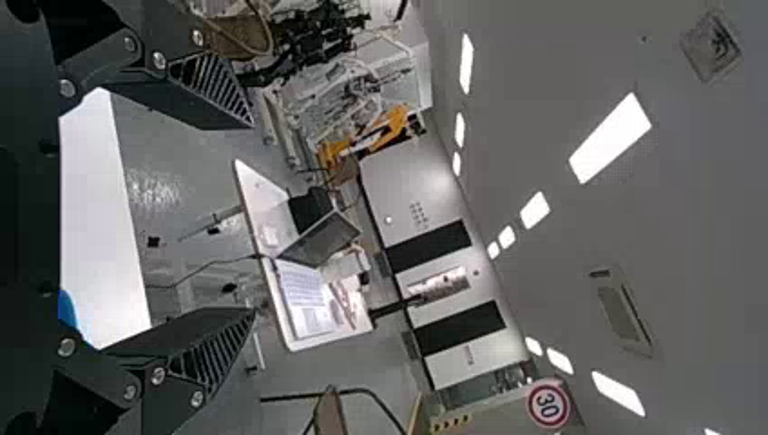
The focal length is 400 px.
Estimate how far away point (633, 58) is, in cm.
242.1
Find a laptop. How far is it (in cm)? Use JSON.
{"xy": [310, 303], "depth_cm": 130.4}
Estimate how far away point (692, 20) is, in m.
1.924
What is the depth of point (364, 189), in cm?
866.8
